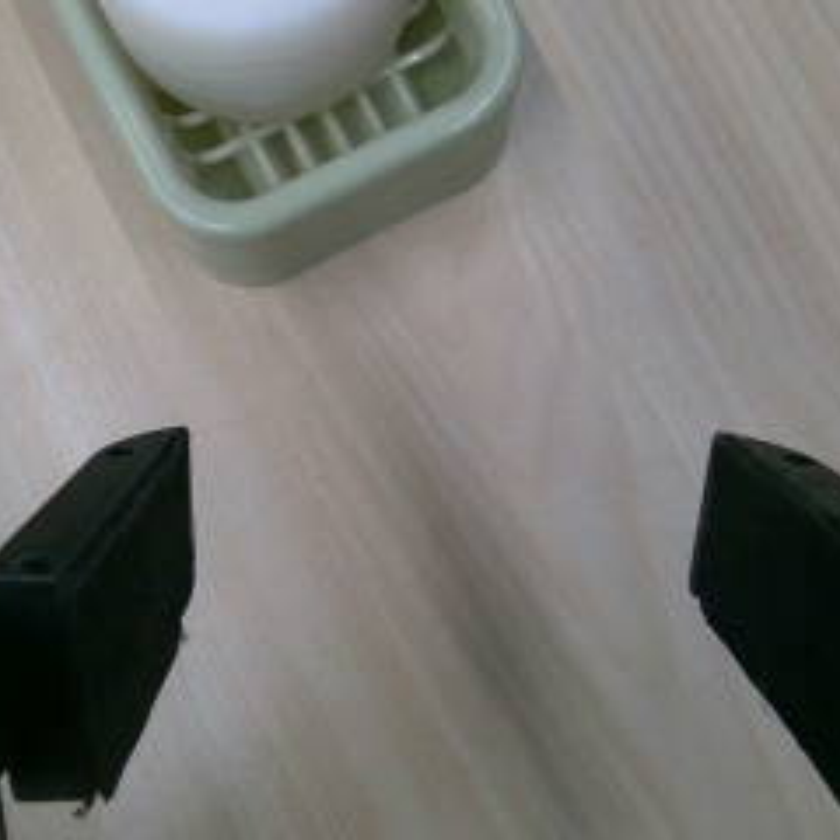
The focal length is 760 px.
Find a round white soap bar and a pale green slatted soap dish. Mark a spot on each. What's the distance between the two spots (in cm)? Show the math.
Round white soap bar: pixel (253, 61), depth ~ 14.0 cm
Pale green slatted soap dish: pixel (281, 190), depth ~ 15.4 cm
Gap across the image ~ 2.0 cm
Depth gap = 15.4 - 14.0 = 1.4 cm
Distance = sqrt(gap across the image**2 + depth gap**2) = sqrt(2.0**2 + 1.4**2) = 2.4 cm
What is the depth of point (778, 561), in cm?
8.2
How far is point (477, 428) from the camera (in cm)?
18.2
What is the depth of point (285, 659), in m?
0.180
